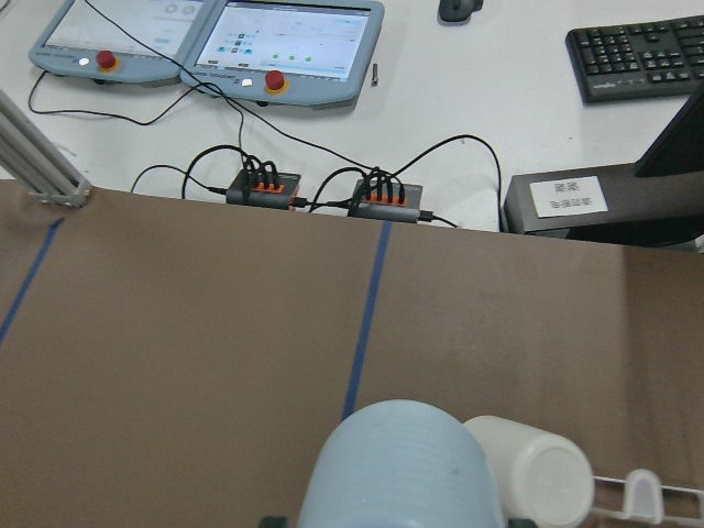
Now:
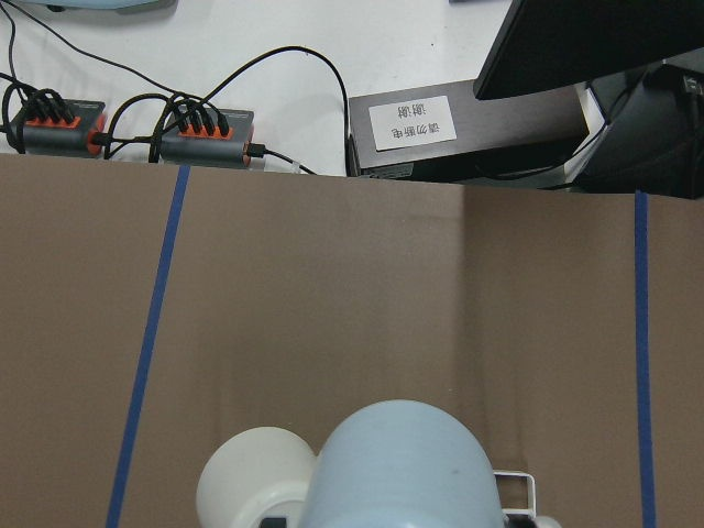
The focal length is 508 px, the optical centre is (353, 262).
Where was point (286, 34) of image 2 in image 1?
[446, 128]
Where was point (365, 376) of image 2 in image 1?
[546, 397]
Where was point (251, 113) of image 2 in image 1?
[421, 187]
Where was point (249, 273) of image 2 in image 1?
[442, 306]
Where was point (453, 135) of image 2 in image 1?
[605, 208]
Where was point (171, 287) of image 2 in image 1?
[377, 313]
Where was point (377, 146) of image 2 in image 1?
[539, 214]
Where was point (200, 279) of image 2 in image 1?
[402, 309]
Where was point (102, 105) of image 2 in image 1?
[299, 176]
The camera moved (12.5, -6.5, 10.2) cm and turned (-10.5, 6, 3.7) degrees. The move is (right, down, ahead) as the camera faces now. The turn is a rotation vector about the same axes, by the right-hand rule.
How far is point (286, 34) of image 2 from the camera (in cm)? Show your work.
Same point in image 1: (446, 128)
Lens distortion: small
Without the rotation = (446, 128) rotated by (10.5, -6, -3.7) degrees = (384, 20)
Shift in x = 384 - 286 = 98 px
Pixels from centre = 384 - 353 = 31 px
Depth = (focal length · move right - pixels from centre · move ahead) / shift = (508 · 12.5 - 31 · 10.2) / 98 = (6350 - 316.2) / 98 = 6033.8 / 98 = 61.6 cm
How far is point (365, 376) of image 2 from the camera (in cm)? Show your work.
Same point in image 1: (546, 397)
Lens distortion: small
Without the rotation = (546, 397) rotated by (10.5, -6, -3.7) degrees = (488, 288)
Shift in x = 488 - 365 = 123 px
Pixels from centre = 488 - 353 = 135 px
Depth = (focal length · move right - pixels from centre · move ahead) / shift = (508 · 12.5 - 135 · 10.2) / 123 = (6350 - 1377) / 123 = 4973 / 123 = 40.4 cm
